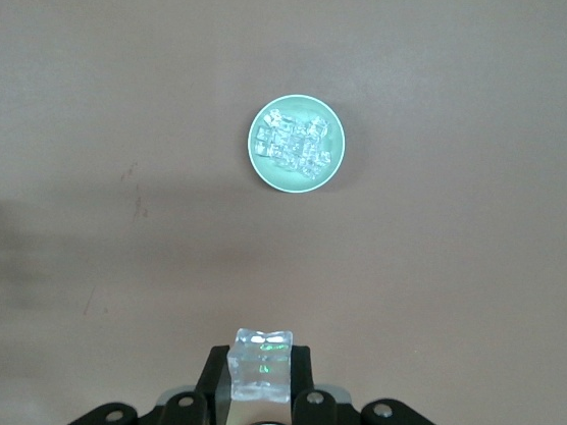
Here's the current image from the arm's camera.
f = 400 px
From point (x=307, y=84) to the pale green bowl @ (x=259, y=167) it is 143mm.
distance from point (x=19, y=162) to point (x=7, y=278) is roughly 205mm
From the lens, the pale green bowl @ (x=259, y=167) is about 569mm away.
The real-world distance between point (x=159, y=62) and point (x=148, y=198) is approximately 205mm.
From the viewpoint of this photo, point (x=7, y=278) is 667mm away.
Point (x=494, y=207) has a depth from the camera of 615mm.
